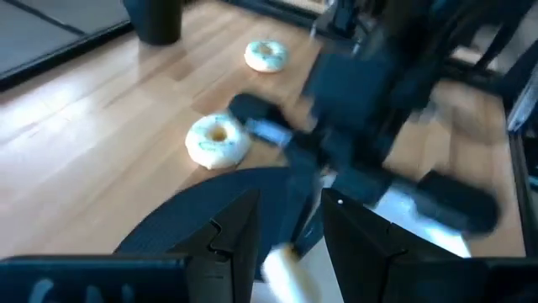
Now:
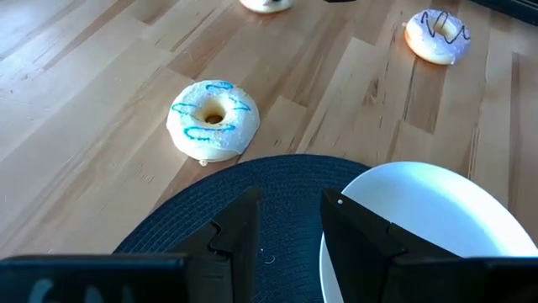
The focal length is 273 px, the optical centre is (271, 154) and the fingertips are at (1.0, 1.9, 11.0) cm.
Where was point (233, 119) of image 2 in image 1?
[234, 139]
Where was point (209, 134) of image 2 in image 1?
[216, 147]
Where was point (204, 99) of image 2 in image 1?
[213, 125]
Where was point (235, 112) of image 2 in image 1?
[235, 134]
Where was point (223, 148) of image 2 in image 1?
[224, 158]
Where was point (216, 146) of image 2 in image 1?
[220, 156]
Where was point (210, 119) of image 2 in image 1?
[216, 138]
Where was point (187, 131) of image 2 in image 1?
[200, 144]
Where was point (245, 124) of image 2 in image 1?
[242, 142]
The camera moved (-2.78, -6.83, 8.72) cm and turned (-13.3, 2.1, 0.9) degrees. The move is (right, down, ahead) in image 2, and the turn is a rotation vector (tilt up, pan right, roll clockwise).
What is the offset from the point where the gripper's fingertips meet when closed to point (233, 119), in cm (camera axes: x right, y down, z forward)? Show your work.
In image 1: (234, 139)
Lens distortion: small
Without the rotation = (234, 139) rotated by (13.3, -2.1, -0.9) degrees = (221, 74)
Shift in y = 74 − 119 = -45 px
Pixels from centre = 74 − 154 = -80 px
Depth = (focal length × move down − pixels from centre × move ahead) / shift = (273 × (-6.83) − (-80) × 8.72) / (-45) = (-1864.59 − (-697.6)) / (-45) = -1166.99 / (-45) = 25.9 cm
Right of the camera = (x − centre x) × depth / focal length = (233 − 271) × 25.9 / 273 = -3.6 cm
Down from the camera = (y − centre y) × depth / focal length = (119 − 154) × 25.9 / 273 = -3.3 cm
Offset = (right, down, depth) − fingertips = (-3.6, -3.3, 25.9) − (1.0, 1.9, 11.0) = (-4.6, -5.2, 14.9) cm
Between the fingers? no
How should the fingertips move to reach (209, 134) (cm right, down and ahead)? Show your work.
In image 1: (216, 147)
Lens distortion: small
Without the rotation = (216, 147) rotated by (13.3, -2.1, -0.9) degrees = (203, 83)
Shift in y = 83 − 134 = -51 px
Pixels from centre = 83 − 154 = -71 px
Depth = (focal length × move down − pixels from centre × move ahead) / shift = (273 × (-6.83) − (-71) × 8.72) / (-51) = (-1864.59 − (-619.12)) / (-51) = -1245.47 / (-51) = 24.4 cm
Right of the camera = (x − centre x) × depth / focal length = (209 − 271) × 24.4 / 273 = -5.5 cm
Down from the camera = (y − centre y) × depth / focal length = (134 − 154) × 24.4 / 273 = -1.8 cm
Offset = (right, down, depth) − fingertips = (-5.5, -1.8, 24.4) − (1.0, 1.9, 11.0) = (-6.5, -3.7, 13.4) cm
Between the fingers? no
